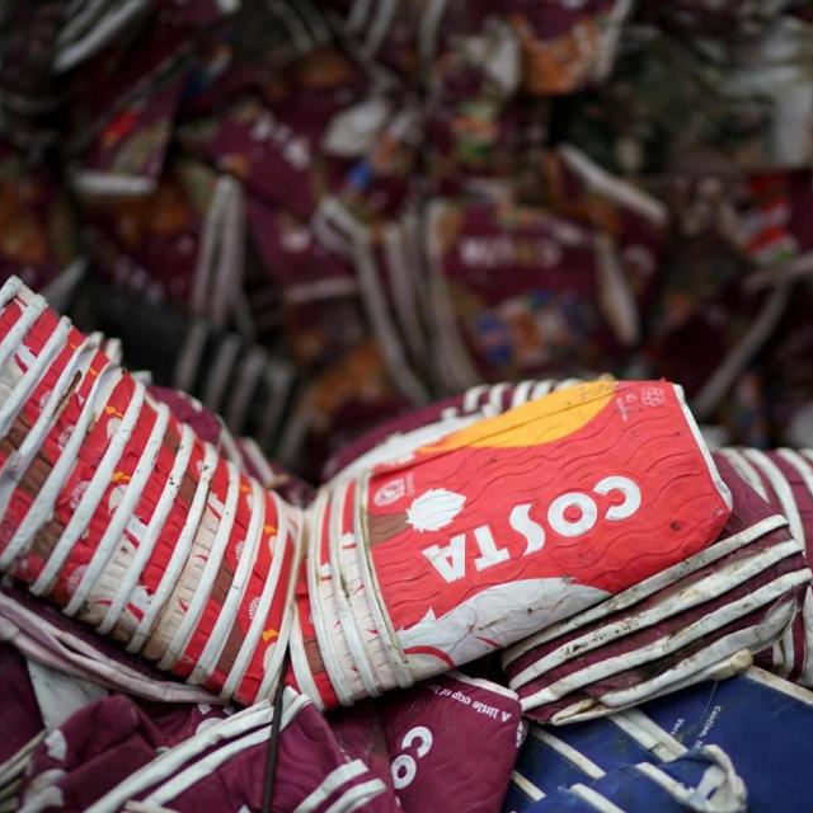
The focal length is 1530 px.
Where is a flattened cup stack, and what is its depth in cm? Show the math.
Position in the image: (499, 534)
Endpoints: (294, 629), (698, 438)
Size in the image = sqrt((698 - 294)^2 + (629 - 438)^2) = 447 px
Real size ≈ 13.5 cm
Depth = focal length * real size / size in the image = 1530 * 13.5 / 447 = 46.2 cm
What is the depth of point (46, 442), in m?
0.438
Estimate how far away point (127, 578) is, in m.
0.441
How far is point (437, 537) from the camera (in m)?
0.466
